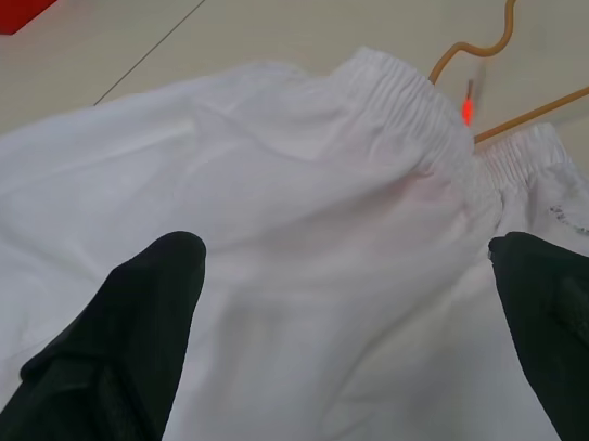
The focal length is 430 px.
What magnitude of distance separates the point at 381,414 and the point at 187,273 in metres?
0.114

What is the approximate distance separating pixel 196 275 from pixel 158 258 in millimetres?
15

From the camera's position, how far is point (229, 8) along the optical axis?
39.4 cm

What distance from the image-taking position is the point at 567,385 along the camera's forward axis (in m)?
0.069

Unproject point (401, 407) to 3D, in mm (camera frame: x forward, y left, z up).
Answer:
(165, -42, -74)

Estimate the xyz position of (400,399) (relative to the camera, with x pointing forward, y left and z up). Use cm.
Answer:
(16.7, -4.2, -7.1)

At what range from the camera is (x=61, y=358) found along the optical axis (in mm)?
62

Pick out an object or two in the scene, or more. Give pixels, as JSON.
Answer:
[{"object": "cloth", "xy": [292, 170]}]

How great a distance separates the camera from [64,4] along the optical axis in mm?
486

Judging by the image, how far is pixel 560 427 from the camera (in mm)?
72

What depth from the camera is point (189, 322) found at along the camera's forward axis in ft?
0.300

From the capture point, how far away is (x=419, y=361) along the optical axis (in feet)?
0.568

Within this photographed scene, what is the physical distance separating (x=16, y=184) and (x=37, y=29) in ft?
0.854

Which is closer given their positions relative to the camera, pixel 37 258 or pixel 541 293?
pixel 541 293

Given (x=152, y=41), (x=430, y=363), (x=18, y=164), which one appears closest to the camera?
(x=430, y=363)

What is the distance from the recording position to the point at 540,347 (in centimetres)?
7.6

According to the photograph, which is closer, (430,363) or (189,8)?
(430,363)

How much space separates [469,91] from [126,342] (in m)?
0.241
